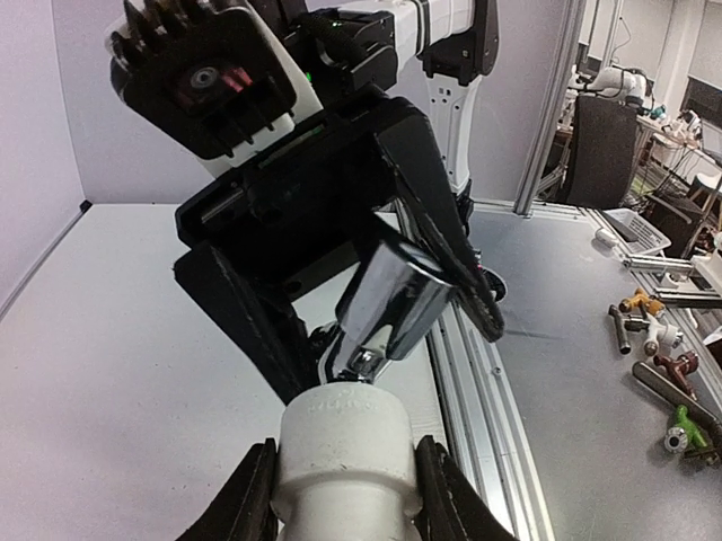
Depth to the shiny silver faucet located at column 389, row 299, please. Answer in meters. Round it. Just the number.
0.12
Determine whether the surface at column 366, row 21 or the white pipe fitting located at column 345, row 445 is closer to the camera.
white pipe fitting located at column 345, row 445
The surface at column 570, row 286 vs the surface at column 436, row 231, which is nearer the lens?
surface at column 436, row 231
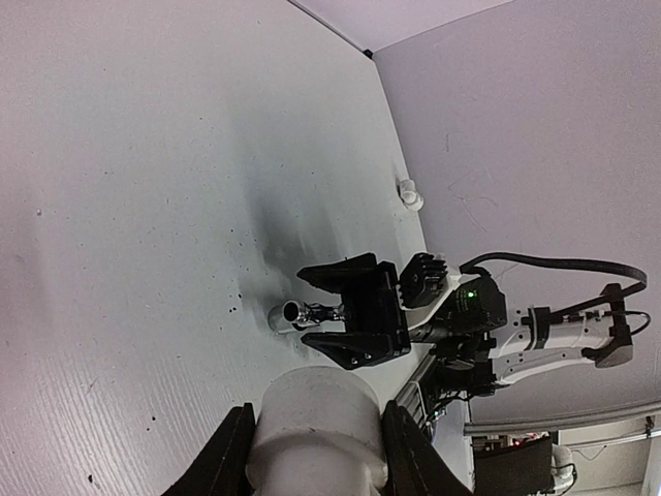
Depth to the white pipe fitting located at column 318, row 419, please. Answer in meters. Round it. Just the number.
0.08
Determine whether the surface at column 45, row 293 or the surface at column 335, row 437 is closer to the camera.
surface at column 335, row 437
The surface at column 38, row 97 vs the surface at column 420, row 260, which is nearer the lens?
surface at column 38, row 97
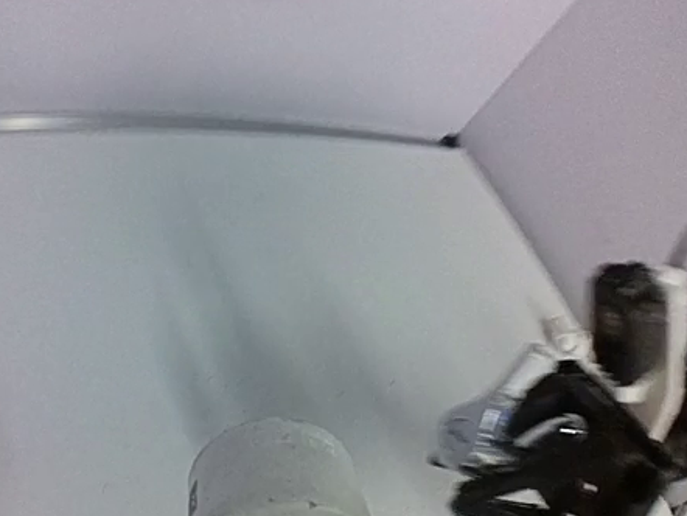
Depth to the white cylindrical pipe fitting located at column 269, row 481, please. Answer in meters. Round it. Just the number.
0.08
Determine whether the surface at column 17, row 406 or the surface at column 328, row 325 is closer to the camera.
surface at column 17, row 406
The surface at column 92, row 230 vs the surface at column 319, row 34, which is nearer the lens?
surface at column 92, row 230
